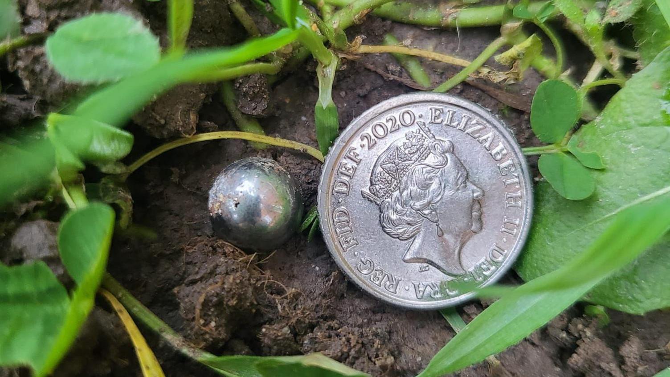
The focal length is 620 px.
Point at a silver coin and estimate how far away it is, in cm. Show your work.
Position in the image: (425, 199)
Edge pixels: (362, 288), (489, 112)
Size in pixels = √((489 − 362)² + (288 − 112)²) = 217 px
Real size ≈ 1.9 cm
Distance from the camera = focal length × real size / size in pixels = 620 × 1.9 / 217 = 5.4 cm
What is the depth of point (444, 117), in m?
0.06
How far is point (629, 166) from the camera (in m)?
0.05
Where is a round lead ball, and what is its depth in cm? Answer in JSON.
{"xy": [255, 204], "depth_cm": 4.9}
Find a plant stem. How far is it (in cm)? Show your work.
Position in the image: (224, 136)
Edge pixels: (128, 167), (316, 148)
Size in pixels = √((316 − 128)² + (167 − 148)²) = 189 px
Real size ≈ 1.7 cm
Distance from the camera = focal length × real size / size in pixels = 620 × 1.7 / 189 = 5.6 cm
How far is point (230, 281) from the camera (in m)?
0.05
